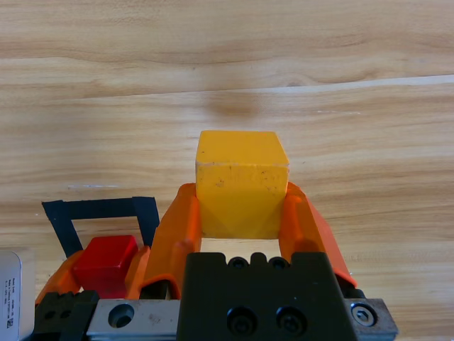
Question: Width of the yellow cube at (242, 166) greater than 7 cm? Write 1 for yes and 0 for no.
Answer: 0

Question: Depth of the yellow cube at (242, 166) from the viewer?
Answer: 12.1 cm

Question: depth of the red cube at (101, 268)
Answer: 22.7 cm

